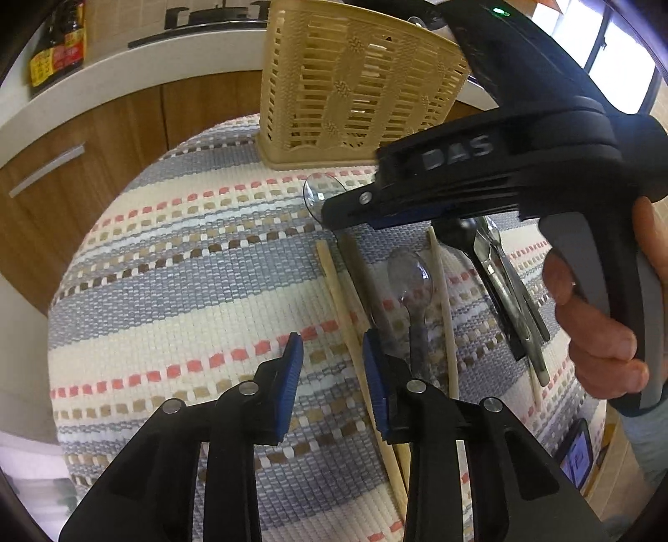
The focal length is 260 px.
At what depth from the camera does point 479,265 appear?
186mm

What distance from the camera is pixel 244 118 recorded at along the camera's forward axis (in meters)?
0.240

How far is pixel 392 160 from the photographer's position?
9.4cm

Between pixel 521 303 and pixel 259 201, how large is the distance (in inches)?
9.36

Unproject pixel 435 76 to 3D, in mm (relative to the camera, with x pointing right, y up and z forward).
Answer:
(88, 175, 160)

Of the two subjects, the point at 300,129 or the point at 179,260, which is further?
the point at 300,129

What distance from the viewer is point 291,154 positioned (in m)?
0.196

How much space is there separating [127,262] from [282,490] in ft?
0.545

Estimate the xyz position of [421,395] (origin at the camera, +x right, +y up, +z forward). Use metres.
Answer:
(0.028, -0.038, 0.073)

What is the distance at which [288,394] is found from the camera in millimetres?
83

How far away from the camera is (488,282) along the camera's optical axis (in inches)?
7.18

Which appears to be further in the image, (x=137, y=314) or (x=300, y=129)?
(x=300, y=129)

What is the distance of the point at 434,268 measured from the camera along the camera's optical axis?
182 millimetres

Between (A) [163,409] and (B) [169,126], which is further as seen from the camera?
(B) [169,126]

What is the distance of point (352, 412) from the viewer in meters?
0.120

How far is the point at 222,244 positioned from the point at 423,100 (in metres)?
0.211

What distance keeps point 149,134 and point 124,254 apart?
7.29 inches

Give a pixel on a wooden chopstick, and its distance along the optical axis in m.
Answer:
[343, 310], 0.147 m

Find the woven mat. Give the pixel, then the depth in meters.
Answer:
(188, 259), 0.143 meters
